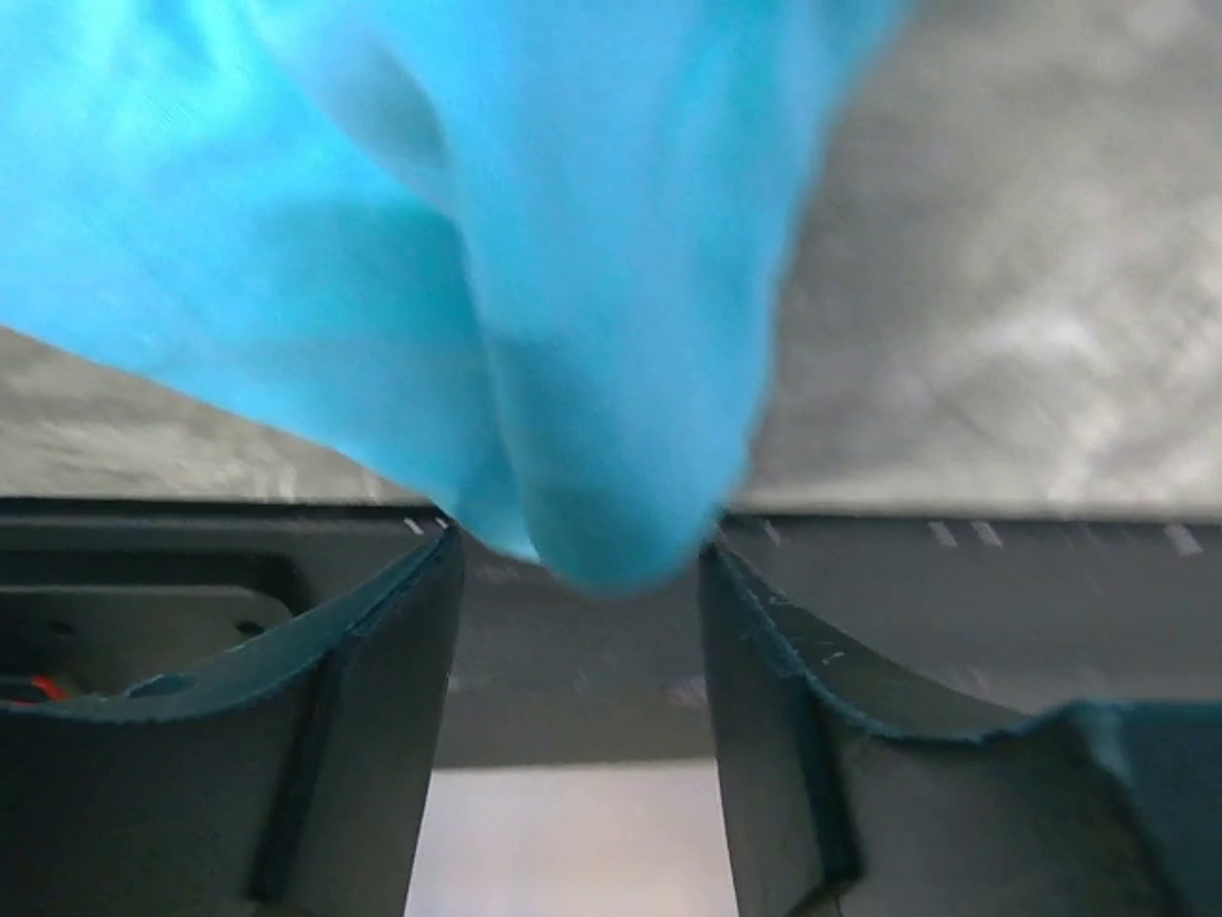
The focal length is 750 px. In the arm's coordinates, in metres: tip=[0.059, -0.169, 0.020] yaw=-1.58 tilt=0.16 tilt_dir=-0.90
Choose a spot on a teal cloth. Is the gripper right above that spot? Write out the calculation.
Teal cloth: pixel (325, 182)
Going straight down, the gripper lands at: (573, 507)
Offset right in the image ≈ -0.034 m
Offset up in the image ≈ 0.072 m
Image right, in the arm's axes = (cos(yaw), sin(yaw)) = (cos(-1.58), sin(-1.58)) = (-0.009, -1.000)
Image up, in the arm's axes = (-sin(yaw), cos(yaw)) = (1.000, -0.009)
Move = offset right × image right + offset up × image up = -0.034 × (-0.009, -1.000) + 0.072 × (1.000, -0.009) = (0.072, 0.033) m
Goal = tip + move = (0.059, -0.169) + (0.072, 0.033) = (0.131, -0.136) m
Distance to move = √(0.072² + 0.033²) = 0.079 m
Lined up (within 0.02 m)? 0.079 ≥ 0.02, so no
